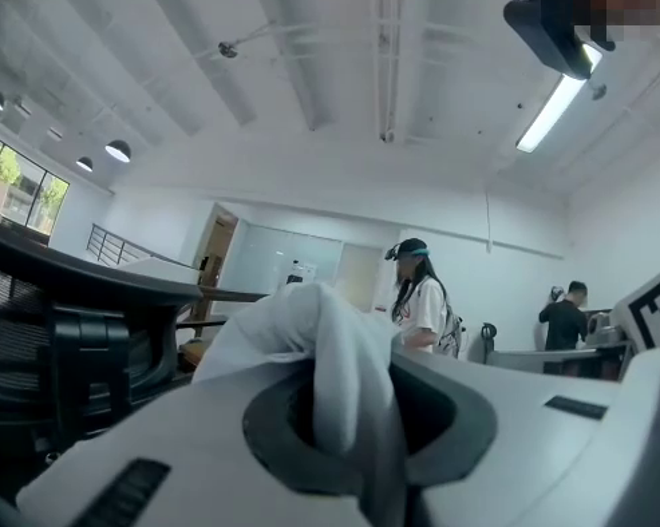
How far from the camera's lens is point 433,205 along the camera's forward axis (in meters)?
2.330

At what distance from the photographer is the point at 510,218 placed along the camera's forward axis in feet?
6.684

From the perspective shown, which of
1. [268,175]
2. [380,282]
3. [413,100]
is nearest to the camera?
[413,100]

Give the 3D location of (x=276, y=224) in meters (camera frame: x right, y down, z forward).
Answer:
(-1.355, -0.973, 5.009)

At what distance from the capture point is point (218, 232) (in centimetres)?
542.0

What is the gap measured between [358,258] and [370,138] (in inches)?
104.22

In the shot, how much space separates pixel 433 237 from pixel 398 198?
2.254 ft

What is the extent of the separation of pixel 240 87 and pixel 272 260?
3746mm

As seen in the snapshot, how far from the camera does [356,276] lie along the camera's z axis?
4.609 metres

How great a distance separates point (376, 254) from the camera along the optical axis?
4.542 m

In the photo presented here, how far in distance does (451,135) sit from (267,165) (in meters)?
2.908

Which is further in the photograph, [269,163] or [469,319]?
[269,163]

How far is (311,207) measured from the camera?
2.753 m

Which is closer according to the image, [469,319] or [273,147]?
[469,319]

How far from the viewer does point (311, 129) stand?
292.8 cm

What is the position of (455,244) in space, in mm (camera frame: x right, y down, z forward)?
(1543, -218, 2195)

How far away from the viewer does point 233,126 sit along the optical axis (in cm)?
355.8

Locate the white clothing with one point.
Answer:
[301,332]
